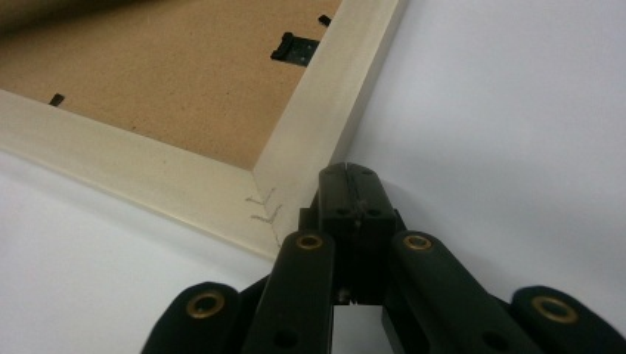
Depth of the spot at pixel x=501, y=18 minus depth of the spot at pixel x=588, y=83?
=> Approx. 2.2 centimeters.
Give me the depth of the spot at pixel x=564, y=121.
=> Approx. 12.6 centimeters.
Let me know the depth of the spot at pixel x=579, y=238.
=> Approx. 10.7 centimeters.
